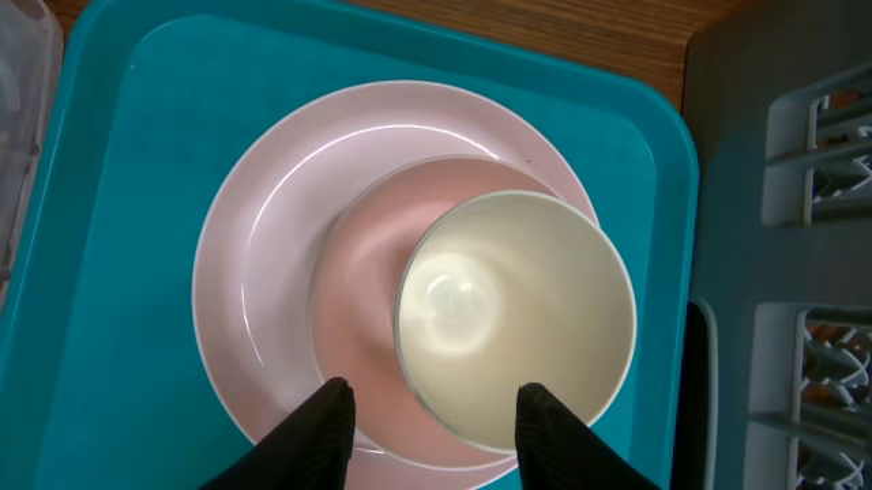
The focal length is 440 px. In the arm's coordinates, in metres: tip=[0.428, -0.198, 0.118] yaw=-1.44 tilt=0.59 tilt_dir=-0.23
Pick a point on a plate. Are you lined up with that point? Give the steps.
Plate: pixel (266, 287)
Going straight down, the gripper lands at: (411, 378)
Error right in the picture: about -0.049 m
Error up in the picture: about 0.024 m
Picture right, in the arm's axes = (cos(yaw), sin(yaw)) = (cos(-1.44), sin(-1.44)) = (0.130, -0.991)
Picture up, in the arm's axes = (-sin(yaw), cos(yaw)) = (0.991, 0.130)
Move = error right * picture right + error up * picture up = -0.049 * (0.130, -0.991) + 0.024 * (0.991, 0.130) = (0.017, 0.052) m
Goal = tip + move = (0.428, -0.198) + (0.017, 0.052) = (0.445, -0.146) m
Distance to move = sqrt(0.017^2 + 0.052^2) = 0.055 m
Lined up (within 0.02 m)? 0.055 >= 0.02, so no
